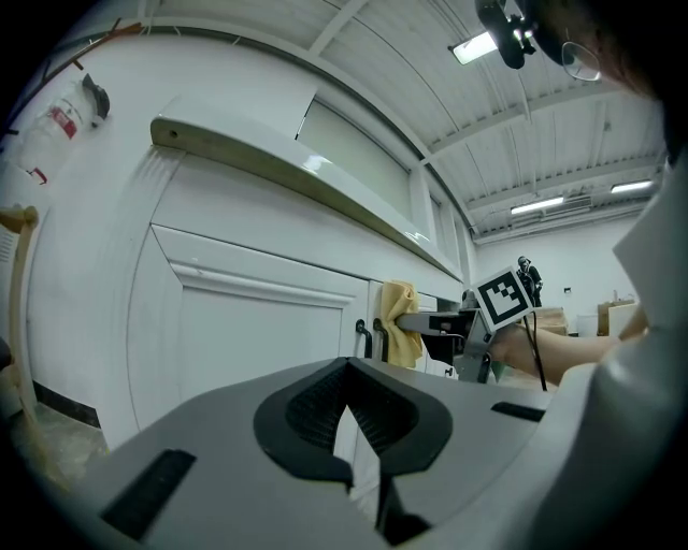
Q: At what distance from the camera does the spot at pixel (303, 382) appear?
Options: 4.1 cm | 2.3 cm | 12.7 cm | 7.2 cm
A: 7.2 cm
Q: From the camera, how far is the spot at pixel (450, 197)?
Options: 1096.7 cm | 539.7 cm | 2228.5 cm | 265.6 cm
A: 265.6 cm
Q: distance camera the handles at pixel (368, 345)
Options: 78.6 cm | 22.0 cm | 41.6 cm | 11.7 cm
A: 22.0 cm
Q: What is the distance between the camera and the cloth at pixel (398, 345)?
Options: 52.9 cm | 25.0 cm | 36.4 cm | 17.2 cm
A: 25.0 cm
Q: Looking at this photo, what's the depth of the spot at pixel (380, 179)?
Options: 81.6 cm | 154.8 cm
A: 154.8 cm
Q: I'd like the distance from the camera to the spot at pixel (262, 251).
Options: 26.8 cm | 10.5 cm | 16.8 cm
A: 16.8 cm
